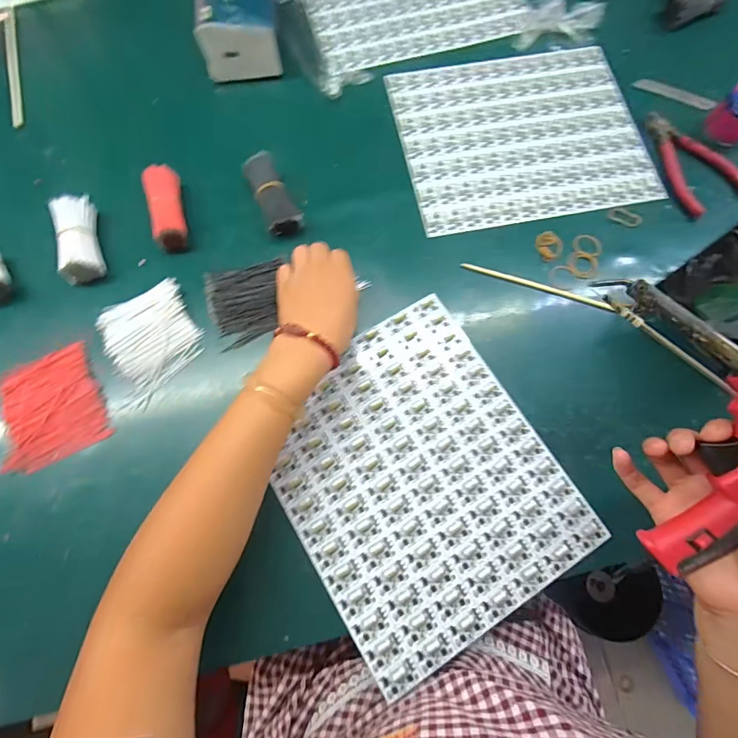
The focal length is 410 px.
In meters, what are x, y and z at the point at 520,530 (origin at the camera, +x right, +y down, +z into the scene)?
(0.140, 0.149, 0.378)

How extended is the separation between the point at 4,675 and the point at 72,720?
0.567 feet

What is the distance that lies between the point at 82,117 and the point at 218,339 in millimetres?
348

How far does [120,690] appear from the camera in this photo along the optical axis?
0.811ft

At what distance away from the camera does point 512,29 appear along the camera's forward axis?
54.6 centimetres

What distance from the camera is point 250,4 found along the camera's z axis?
0.473 m

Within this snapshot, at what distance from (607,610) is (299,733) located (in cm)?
68.0

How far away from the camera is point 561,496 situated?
0.388 meters

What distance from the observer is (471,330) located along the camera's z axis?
43.6 cm

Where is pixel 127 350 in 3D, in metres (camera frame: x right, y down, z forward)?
(-0.246, -0.019, 0.416)

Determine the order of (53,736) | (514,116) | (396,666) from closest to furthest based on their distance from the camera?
(53,736), (396,666), (514,116)

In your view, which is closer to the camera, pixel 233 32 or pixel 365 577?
pixel 365 577

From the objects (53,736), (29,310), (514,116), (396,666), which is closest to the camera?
(53,736)

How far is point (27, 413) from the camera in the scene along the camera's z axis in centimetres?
39.4

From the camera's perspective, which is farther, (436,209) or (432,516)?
(436,209)

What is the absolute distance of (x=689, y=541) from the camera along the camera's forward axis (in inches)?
10.82

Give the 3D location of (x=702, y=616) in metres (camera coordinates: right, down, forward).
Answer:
(0.236, 0.175, 0.288)

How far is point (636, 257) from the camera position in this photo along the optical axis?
0.458 meters

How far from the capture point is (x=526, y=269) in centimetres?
45.5

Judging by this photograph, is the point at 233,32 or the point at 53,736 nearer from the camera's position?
the point at 53,736

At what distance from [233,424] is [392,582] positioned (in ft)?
0.652

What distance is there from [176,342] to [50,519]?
0.195 m

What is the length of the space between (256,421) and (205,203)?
12.07 inches
